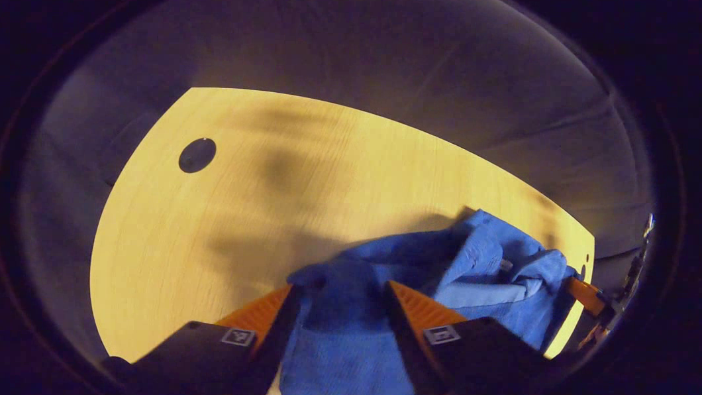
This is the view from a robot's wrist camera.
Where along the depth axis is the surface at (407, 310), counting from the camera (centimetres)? About 9.3 centimetres
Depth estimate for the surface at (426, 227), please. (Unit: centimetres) About 21.8 centimetres
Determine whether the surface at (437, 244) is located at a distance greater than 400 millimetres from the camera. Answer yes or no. No
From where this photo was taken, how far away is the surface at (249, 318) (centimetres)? About 7.9 centimetres
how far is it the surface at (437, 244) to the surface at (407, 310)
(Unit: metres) About 0.113 metres
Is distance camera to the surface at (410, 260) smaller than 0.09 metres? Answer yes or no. No
